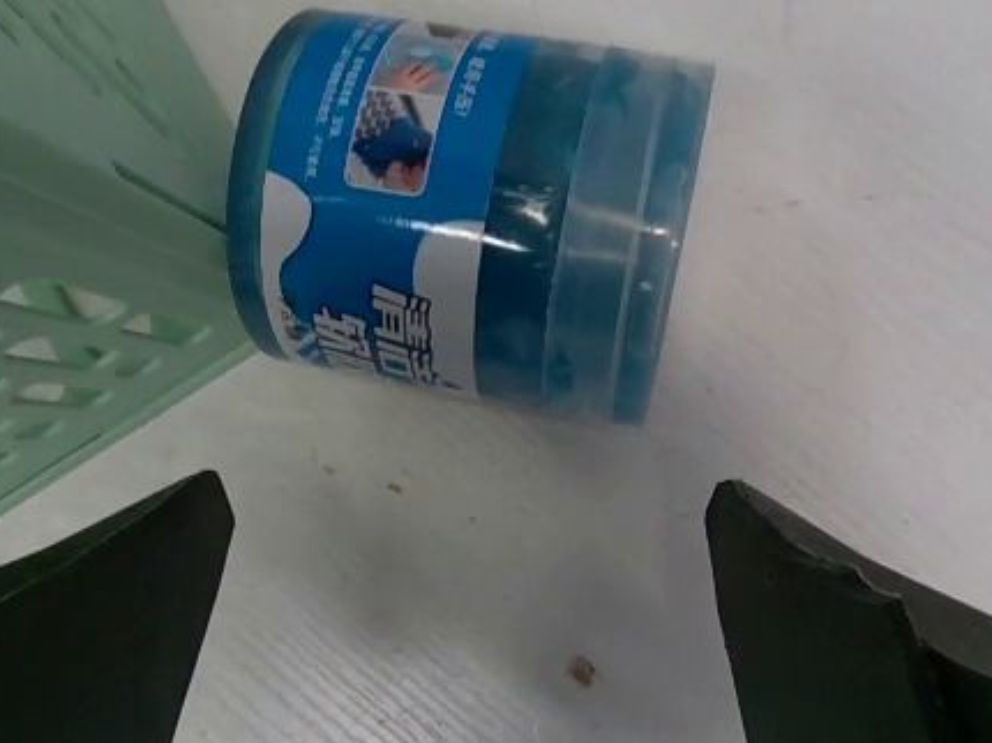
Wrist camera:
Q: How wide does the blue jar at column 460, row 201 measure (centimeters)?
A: 6.9 cm
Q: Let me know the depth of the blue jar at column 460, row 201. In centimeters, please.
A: 13.3 cm
